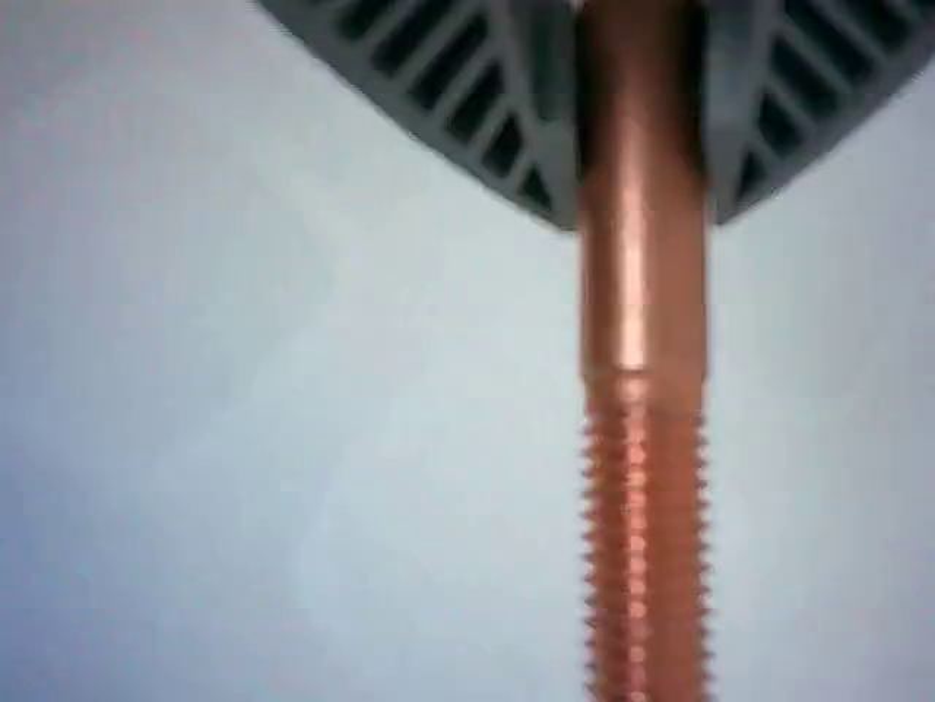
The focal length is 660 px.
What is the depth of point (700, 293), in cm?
8.7
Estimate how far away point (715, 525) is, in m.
0.227
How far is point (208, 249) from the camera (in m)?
0.206
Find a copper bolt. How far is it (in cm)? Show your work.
Position in the image: (645, 325)
Edges: (581, 351), (704, 350)
Span in the image = √((704 - 581)² + (351 - 350)²) = 123 px
Actual span ≈ 1.6 cm
Depth = focal length × actual span / span in the image = 660 × 1.6 / 123 = 8.6 cm
